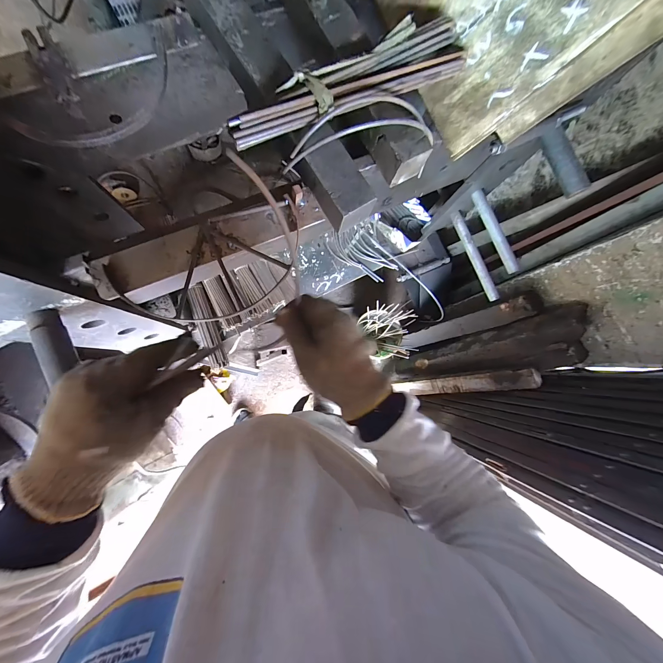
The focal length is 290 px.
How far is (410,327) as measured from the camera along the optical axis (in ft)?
3.69

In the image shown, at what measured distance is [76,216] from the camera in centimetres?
60.9

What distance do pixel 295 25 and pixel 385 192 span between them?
0.877 ft

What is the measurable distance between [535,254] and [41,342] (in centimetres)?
105.7

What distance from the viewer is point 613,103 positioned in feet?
2.04

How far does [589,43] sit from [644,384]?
0.65 m

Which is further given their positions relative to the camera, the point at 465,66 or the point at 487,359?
the point at 487,359

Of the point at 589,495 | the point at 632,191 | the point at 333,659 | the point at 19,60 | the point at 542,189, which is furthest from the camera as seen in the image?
the point at 542,189

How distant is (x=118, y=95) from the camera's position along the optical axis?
16.60 inches

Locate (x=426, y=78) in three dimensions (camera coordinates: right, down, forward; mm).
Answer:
(117, -311, 353)

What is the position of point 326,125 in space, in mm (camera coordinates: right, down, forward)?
(-6, -237, 331)

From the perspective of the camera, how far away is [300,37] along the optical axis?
0.43 meters

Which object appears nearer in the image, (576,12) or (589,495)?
(576,12)

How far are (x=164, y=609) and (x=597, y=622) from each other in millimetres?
250

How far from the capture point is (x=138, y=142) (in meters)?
0.51

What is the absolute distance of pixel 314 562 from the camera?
0.623ft

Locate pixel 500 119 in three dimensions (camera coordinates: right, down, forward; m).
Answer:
(0.214, -0.269, 0.365)

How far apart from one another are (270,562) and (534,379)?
33.53 inches

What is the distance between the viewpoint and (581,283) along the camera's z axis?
687 millimetres

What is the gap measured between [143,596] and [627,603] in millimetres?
567

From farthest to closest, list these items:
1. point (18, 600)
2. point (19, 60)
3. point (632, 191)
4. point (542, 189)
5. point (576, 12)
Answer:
point (542, 189)
point (632, 191)
point (19, 60)
point (576, 12)
point (18, 600)

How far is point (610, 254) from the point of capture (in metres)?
0.60

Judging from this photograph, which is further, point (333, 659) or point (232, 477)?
point (232, 477)
